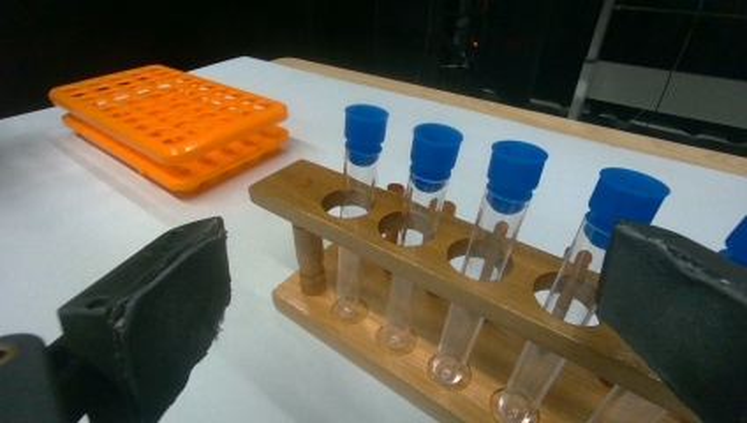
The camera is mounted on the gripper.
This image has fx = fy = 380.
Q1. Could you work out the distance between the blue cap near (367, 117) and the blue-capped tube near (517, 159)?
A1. Going straight from the blue cap near (367, 117) to the blue-capped tube near (517, 159) covers 5.5 cm.

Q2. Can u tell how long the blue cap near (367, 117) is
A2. The overall length of the blue cap near (367, 117) works out to 2.2 cm.

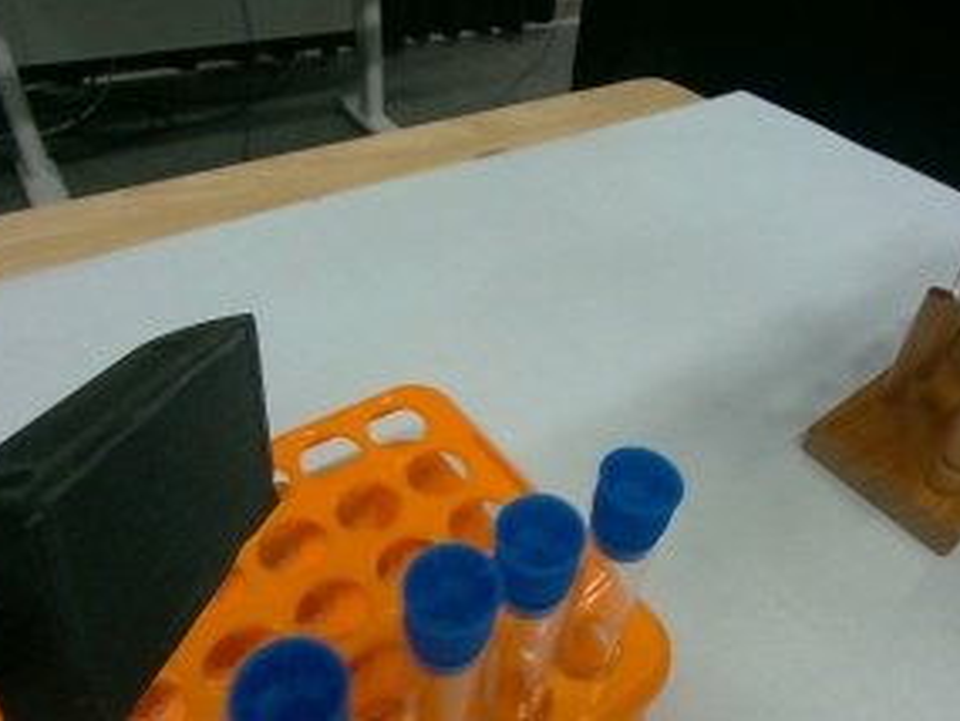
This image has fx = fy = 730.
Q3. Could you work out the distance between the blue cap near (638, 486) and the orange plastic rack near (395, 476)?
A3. Going straight from the blue cap near (638, 486) to the orange plastic rack near (395, 476) covers 9.9 cm.

